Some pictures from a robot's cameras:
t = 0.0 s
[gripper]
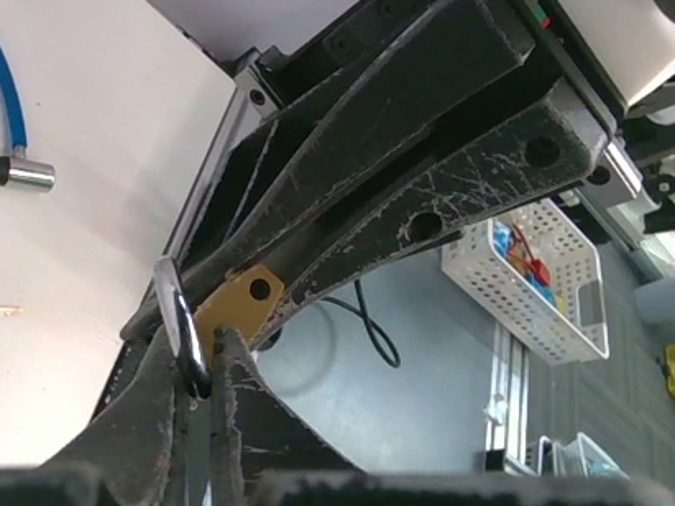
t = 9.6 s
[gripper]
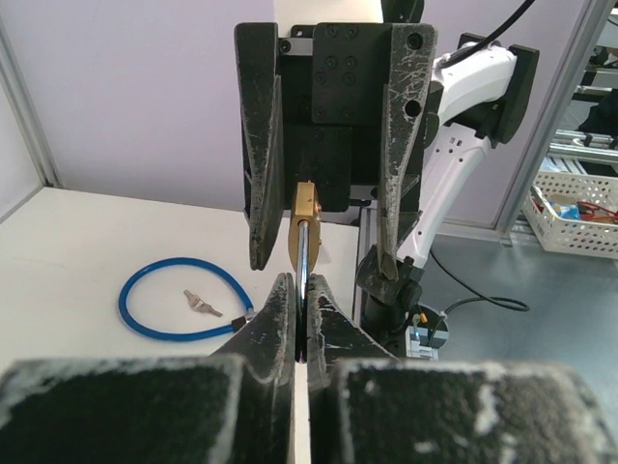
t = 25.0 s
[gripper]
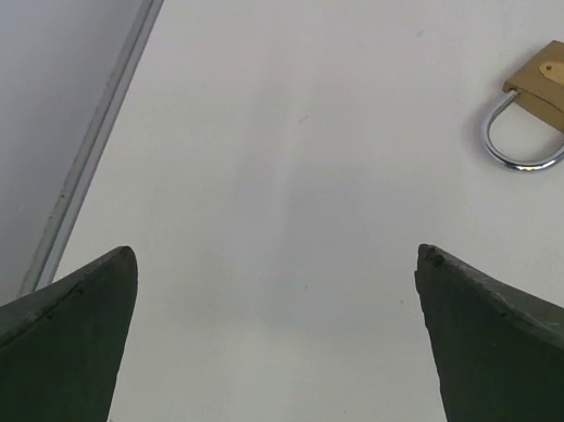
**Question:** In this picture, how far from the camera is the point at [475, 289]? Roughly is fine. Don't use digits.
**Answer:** Eleven centimetres

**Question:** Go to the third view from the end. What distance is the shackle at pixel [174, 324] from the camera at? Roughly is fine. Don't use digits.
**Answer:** Thirteen centimetres

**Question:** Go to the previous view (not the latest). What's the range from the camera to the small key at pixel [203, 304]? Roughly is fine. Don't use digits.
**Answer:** Sixty-seven centimetres

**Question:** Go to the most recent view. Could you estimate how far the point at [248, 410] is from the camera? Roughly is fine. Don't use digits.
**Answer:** Twenty-six centimetres

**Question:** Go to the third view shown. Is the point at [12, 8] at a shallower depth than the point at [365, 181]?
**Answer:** No

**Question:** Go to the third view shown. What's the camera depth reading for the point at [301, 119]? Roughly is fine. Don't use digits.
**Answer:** Thirty-four centimetres

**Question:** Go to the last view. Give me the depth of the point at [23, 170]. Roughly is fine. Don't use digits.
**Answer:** Thirty-eight centimetres

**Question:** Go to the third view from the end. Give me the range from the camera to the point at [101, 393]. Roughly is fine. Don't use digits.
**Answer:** Fifty-five centimetres

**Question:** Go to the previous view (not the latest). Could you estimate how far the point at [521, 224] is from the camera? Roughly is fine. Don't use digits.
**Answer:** Eighty-nine centimetres

